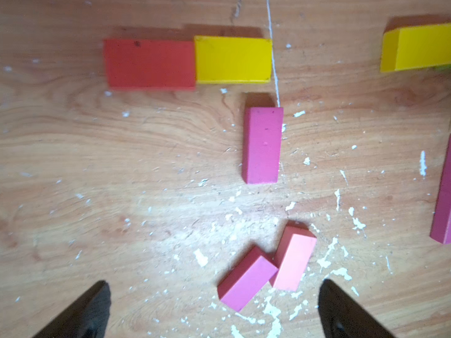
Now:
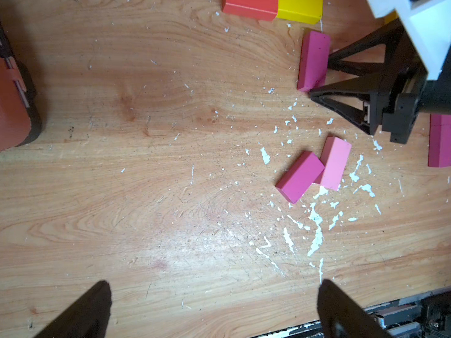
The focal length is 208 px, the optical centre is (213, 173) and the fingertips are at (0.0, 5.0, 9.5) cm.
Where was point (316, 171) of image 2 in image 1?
[268, 273]
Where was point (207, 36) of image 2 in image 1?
[97, 127]
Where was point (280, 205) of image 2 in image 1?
[225, 305]
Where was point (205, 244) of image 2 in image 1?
out of view
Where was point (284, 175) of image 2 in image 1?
[228, 276]
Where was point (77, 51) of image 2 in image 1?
out of view
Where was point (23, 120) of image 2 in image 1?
out of view
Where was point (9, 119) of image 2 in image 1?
out of view
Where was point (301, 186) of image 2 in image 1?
[249, 291]
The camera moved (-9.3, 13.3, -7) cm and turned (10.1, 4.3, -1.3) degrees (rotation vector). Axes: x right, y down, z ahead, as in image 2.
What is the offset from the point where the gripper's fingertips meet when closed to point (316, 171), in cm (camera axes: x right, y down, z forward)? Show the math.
Match in image 1: (268, 273)
Lens distortion: small
Corrected for the turn = (268, 273) rotated by (-10.1, -4.3, 1.3) degrees = (254, 322)
Shift in y = 322 - 171 = 151 px
Pixels from centre = 322 - 173 = 149 px
Depth = (focal length * move down - pixels from centre * move ahead) / shift = (208 * 13.3 - 149 * (-7)) / 151 = (2766.4 - (-1043)) / 151 = 3809.4 / 151 = 25.2 cm
Right of the camera = (x - centre x) * depth / focal length = (316 - 213) * 25.2 / 208 = 12.5 cm
Down from the camera = (y - centre y) * depth / focal length = (171 - 173) * 25.2 / 208 = -0.2 cm
From the fingertips = (right, down, depth) - fingertips = (12.5, -0.2, 25.2) - (0.0, 5.0, 9.5) = (12.5, -5.2, 15.7) cm
Between the fingers? no
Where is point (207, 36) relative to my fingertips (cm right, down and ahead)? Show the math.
Match in image 1: (97, 127)
Lens distortion: small
Corrected for the turn = (97, 127) rotated by (-10.1, -4.3, 1.3) degrees = (80, 160)
Shift in x = 80 - 207 = -127 px
Pixels from centre = 80 - 213 = -133 px
Depth = (focal length * move right - pixels from centre * move ahead) / shift = (208 * (-9.3) - (-133) * (-7)) / (-127) = (-1934.4 - 931) / (-127) = -2865.4 / (-127) = 22.6 cm
Right of the camera ≈ -0.7 cm
Down from the camera ≈ -14.0 cm
From the fingertips = (right, down, depth) - fingertips = (-0.7, -14.0, 22.6) - (0.0, 5.0, 9.5) = (-0.7, -19.0, 13.1) cm
Between the fingers? no
